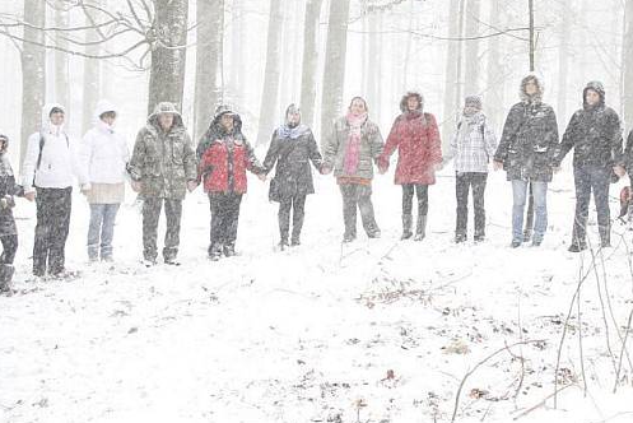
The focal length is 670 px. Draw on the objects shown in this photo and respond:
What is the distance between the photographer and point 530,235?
8.81m

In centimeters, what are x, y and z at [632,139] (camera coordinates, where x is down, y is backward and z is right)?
(-84, -760, 367)

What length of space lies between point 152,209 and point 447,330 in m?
4.78

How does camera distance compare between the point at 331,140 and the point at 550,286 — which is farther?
the point at 331,140

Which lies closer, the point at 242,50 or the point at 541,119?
the point at 541,119

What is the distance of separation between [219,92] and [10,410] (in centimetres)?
1058

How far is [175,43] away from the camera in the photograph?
32.2ft

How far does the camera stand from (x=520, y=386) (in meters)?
3.97

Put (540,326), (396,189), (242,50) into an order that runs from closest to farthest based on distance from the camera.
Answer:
1. (540,326)
2. (396,189)
3. (242,50)

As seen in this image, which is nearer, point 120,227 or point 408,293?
point 408,293

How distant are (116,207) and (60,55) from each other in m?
18.3

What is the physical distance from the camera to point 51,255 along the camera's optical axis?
28.0 feet

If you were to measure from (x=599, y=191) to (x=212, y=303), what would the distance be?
15.4 feet

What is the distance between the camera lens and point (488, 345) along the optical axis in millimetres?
5000

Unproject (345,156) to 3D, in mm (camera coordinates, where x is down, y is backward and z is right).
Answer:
(-779, -9459, 419)

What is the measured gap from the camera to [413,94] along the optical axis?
30.1 feet

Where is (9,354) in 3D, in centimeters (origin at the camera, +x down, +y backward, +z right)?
(120, -585, -257)

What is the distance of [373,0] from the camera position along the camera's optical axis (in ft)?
42.5

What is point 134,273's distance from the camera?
26.8ft

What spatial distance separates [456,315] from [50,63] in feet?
132

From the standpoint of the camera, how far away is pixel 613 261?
7.52m

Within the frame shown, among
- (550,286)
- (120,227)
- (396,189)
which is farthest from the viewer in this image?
(396,189)

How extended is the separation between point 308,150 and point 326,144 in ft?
2.22
